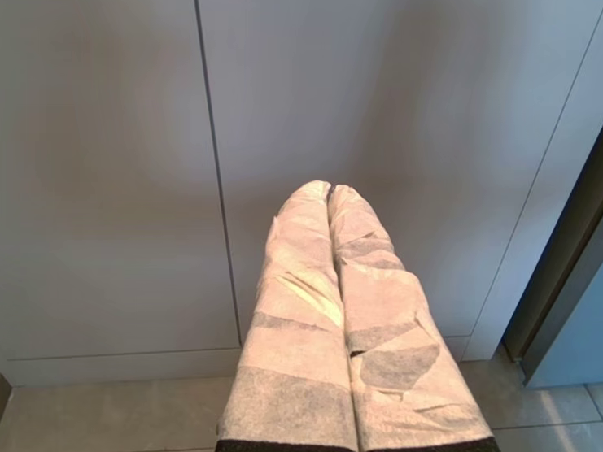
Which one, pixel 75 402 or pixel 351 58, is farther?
pixel 75 402

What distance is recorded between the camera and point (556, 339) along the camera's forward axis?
3.259 feet

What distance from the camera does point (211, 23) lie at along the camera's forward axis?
60.1cm

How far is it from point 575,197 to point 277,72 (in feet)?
1.816

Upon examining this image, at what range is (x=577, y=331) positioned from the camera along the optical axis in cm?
98.0

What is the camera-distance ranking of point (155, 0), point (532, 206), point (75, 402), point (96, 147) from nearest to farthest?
point (155, 0), point (96, 147), point (532, 206), point (75, 402)

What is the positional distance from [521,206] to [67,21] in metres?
0.694

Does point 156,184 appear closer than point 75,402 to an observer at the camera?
Yes

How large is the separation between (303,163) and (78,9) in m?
0.340

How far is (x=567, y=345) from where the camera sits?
1016 mm

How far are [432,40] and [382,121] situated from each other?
0.121 m

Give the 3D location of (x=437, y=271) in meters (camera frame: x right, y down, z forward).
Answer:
(0.236, 0.080, 0.958)

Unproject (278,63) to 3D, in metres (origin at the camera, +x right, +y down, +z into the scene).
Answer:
(-0.030, -0.196, 0.645)

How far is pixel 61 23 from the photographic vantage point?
579mm

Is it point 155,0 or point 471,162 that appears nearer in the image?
point 155,0

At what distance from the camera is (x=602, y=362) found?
107.3cm

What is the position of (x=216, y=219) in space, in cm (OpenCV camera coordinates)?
(-13.3, -1.1, 81.6)

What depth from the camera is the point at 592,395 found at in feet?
3.724

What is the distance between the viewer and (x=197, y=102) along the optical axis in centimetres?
66.9

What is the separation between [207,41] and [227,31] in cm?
2.7

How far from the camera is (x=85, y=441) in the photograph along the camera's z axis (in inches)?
40.89

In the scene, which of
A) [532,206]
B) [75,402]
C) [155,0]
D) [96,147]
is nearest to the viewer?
[155,0]

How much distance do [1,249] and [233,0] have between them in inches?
20.93
